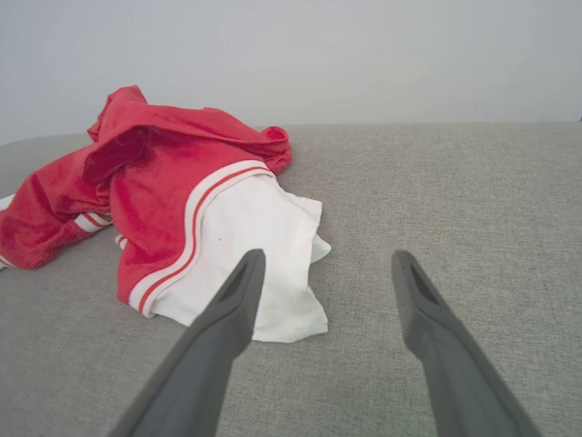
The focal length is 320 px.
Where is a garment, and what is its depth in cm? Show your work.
Pixel: (170, 178)
Edge pixels: (132, 306), (167, 106)
Span in the image = sqrt((167 - 132)^2 + (306 - 106)^2) = 203 px
Real span: about 14.0 cm
Depth = focal length * real span / span in the image = 320 * 14.0 / 203 = 22.1 cm
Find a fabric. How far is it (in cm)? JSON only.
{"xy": [565, 222], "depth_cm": 22.5}
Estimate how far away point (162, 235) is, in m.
0.230
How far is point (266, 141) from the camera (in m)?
0.278
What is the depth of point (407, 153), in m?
0.306
